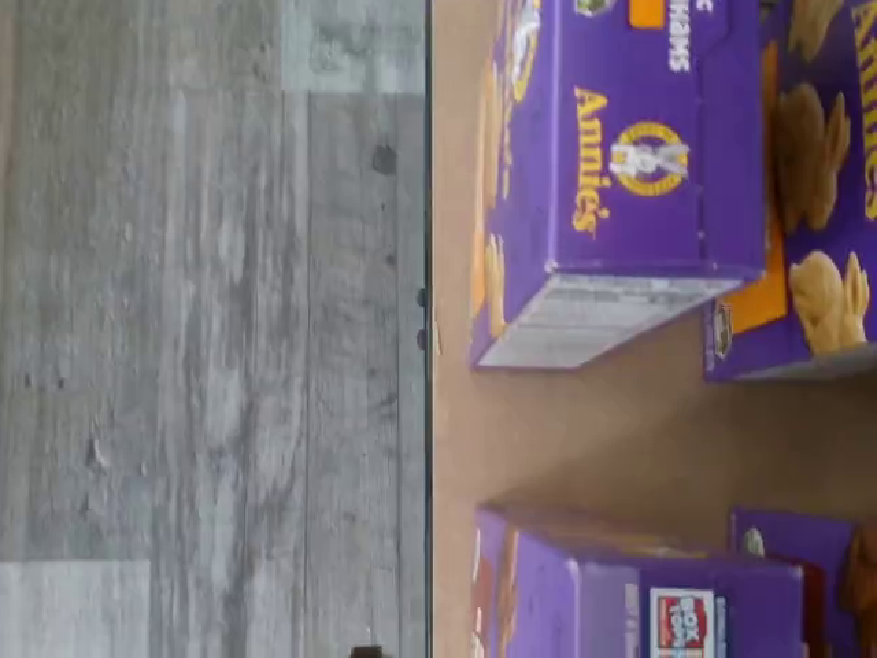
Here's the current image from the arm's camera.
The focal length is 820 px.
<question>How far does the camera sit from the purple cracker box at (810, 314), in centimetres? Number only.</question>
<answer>27.8</answer>
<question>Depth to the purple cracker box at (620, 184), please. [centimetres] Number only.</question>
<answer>17.3</answer>
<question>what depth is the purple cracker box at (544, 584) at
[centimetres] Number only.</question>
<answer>19.0</answer>
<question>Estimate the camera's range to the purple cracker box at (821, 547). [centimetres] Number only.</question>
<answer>28.2</answer>
